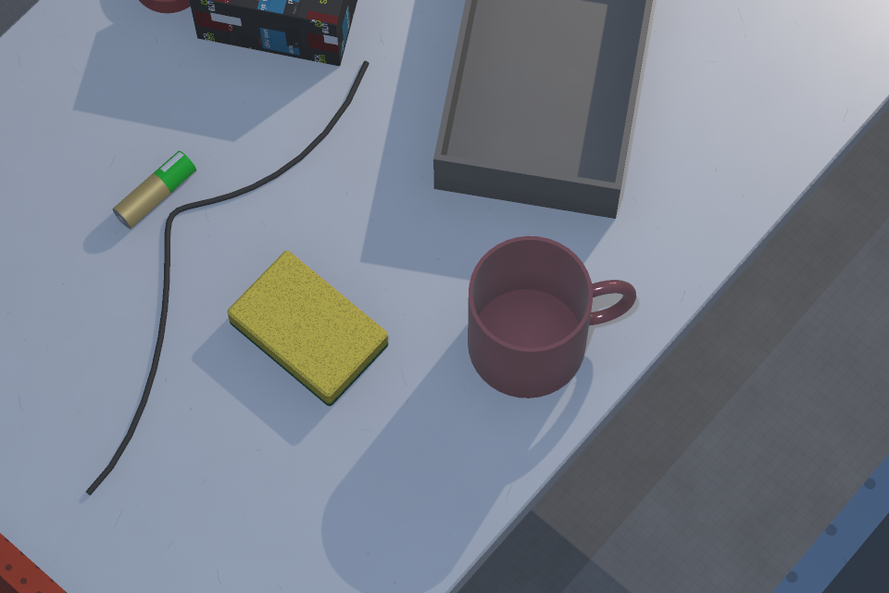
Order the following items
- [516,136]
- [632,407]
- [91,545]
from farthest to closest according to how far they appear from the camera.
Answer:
[632,407]
[516,136]
[91,545]

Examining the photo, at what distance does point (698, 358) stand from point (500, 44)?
986mm

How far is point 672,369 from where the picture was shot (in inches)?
110.16

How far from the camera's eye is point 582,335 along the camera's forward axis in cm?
171.9

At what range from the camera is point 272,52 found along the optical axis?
1891 millimetres

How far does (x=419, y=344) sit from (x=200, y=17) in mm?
316

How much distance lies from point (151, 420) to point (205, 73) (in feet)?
0.96

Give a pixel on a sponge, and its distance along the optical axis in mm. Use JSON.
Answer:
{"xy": [307, 328], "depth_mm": 1780}

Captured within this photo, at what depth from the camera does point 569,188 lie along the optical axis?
1.80m

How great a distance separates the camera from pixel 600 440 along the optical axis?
276.6 cm

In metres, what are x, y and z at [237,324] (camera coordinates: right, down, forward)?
(-0.157, 0.021, 1.791)

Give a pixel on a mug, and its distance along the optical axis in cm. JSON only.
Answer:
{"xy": [534, 313], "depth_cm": 180.6}

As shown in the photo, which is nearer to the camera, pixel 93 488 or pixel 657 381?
pixel 93 488

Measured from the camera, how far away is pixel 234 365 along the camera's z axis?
5.890ft

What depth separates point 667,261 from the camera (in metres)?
1.82

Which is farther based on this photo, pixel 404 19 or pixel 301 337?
pixel 404 19

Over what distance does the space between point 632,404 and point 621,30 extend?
3.126 feet

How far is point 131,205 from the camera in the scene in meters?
1.82

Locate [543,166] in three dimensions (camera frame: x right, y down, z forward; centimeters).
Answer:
(7.7, -10.2, 185.2)
